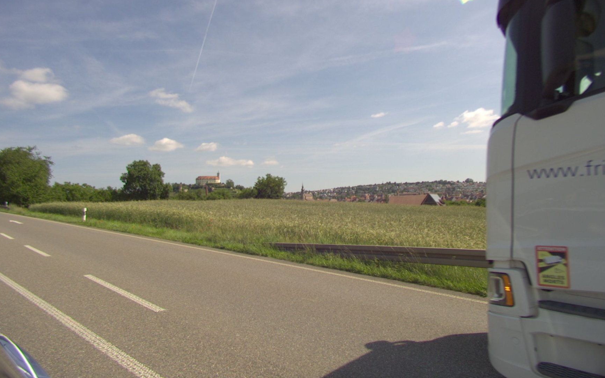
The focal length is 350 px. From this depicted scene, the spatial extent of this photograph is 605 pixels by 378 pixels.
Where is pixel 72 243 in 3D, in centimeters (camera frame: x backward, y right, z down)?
(-1214, -803, 183)

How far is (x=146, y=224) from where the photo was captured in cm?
2070

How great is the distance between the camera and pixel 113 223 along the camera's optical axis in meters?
21.5

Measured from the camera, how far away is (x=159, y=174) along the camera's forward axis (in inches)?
2849

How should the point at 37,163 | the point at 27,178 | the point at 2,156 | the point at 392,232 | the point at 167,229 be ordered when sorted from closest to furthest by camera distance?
the point at 392,232
the point at 167,229
the point at 27,178
the point at 2,156
the point at 37,163

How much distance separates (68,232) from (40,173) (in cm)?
5726

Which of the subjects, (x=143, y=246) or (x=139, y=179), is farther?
(x=139, y=179)

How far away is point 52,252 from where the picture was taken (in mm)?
9752

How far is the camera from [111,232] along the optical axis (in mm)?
17076

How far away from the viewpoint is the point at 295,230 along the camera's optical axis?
13455 millimetres

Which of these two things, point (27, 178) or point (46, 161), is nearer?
point (27, 178)

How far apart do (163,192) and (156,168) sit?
5244mm

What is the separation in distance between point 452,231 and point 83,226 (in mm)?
20252

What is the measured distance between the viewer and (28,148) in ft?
239

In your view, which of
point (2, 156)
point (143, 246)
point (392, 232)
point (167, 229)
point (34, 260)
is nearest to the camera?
point (34, 260)

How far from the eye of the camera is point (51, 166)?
76.3 meters

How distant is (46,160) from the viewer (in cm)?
7520

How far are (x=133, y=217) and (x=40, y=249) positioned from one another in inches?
452

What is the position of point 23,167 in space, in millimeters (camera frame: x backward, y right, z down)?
(-64026, -51360, -3889)

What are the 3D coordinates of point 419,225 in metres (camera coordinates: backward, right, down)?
(-15.84, 5.33, 1.64)

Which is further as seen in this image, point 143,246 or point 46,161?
point 46,161

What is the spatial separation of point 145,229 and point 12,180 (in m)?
57.6

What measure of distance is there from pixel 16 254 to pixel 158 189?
6411cm
